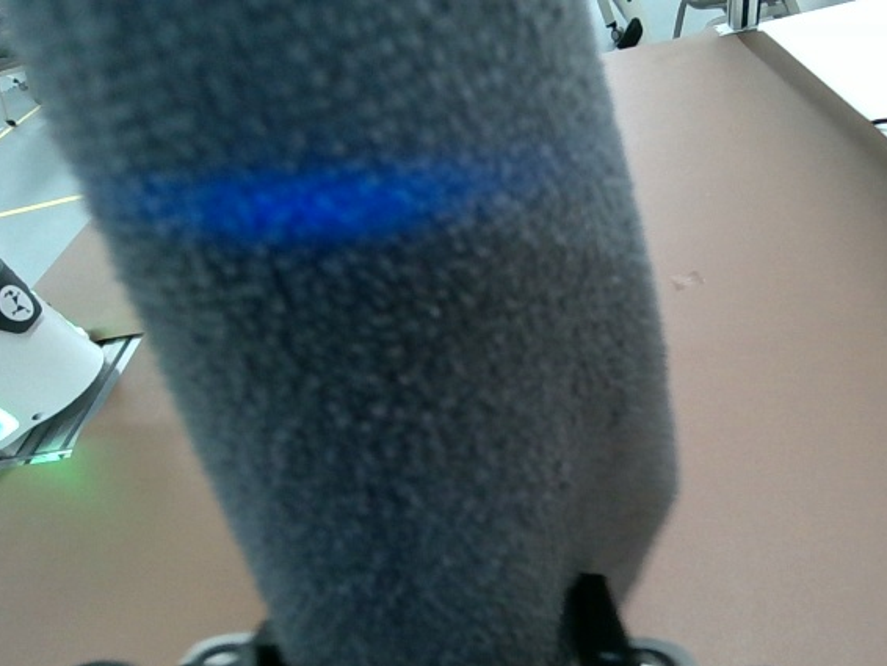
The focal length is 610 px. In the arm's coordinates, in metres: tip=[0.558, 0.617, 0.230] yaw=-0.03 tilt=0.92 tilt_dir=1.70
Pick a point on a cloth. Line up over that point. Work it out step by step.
Cloth: at (361, 204)
Where the gripper would land: (456, 599)
Error right in the picture ≈ 0.018 m, ignoring height (the point only appears left of the landing spot because of the viewpoint)
Error up in the picture ≈ 0.000 m
Picture right, in the arm's axes = (cos(yaw), sin(yaw)) = (cos(-0.03), sin(-0.03)) = (1.000, -0.030)
Picture up, in the arm's axes = (-sin(yaw), cos(yaw)) = (0.030, 1.000)
Move = error right * picture right + error up * picture up = 0.018 * (1.000, -0.030) + 0.000 * (0.030, 1.000) = (0.018, -0.001) m
New position = tip + move = (0.558, 0.617) + (0.018, -0.001) = (0.576, 0.616) m
Distance to move = sqrt(0.018^2 + (-0.001)^2) = 0.018 m
Lined up already (within 0.02 m)? 0.018 < 0.02, so yes
